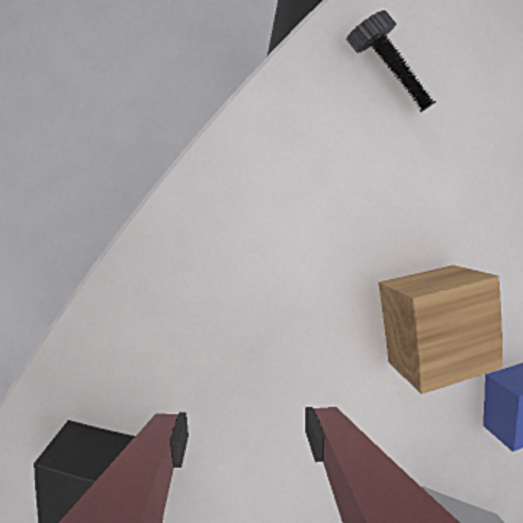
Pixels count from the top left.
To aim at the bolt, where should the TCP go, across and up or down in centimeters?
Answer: That's 5.2 cm right and 11.7 cm up.
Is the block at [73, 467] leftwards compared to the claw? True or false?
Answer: true
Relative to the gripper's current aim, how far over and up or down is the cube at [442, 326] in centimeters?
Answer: That's 6.2 cm right and 2.4 cm up.
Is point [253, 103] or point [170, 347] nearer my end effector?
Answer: It's point [170, 347].
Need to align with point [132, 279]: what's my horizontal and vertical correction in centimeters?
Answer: Roughly 4.1 cm left and 3.5 cm up.
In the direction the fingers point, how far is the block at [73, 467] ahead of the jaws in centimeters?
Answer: Roughly 1.2 cm ahead of the tips.
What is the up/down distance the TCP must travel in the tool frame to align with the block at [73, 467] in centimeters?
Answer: You need 2.7 cm down.
